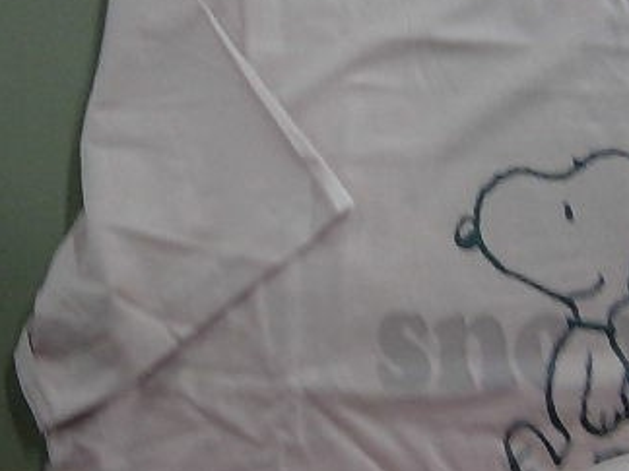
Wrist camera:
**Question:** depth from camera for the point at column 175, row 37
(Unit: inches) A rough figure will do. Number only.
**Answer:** 17

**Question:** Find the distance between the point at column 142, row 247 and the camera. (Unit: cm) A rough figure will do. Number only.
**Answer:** 41

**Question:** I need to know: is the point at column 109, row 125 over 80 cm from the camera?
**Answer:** no

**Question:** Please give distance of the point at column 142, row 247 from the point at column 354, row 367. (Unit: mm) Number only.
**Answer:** 111

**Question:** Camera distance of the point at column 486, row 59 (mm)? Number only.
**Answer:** 454

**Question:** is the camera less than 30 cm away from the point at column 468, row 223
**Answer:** no

